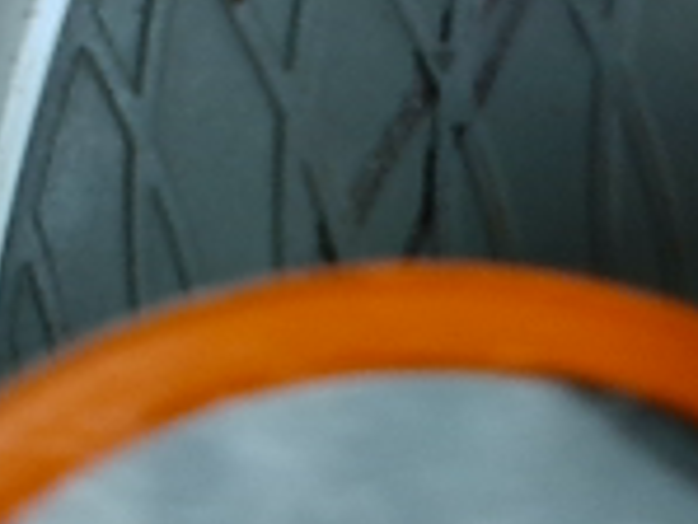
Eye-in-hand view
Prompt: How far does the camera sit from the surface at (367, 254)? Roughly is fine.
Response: 0.09 m.

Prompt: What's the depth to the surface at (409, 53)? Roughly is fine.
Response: 0.09 m.

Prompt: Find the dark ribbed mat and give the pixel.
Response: (555, 7)

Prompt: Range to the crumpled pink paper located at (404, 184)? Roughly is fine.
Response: No crumpled pink paper in this image.

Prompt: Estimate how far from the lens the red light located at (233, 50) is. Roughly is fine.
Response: Red light not visible.

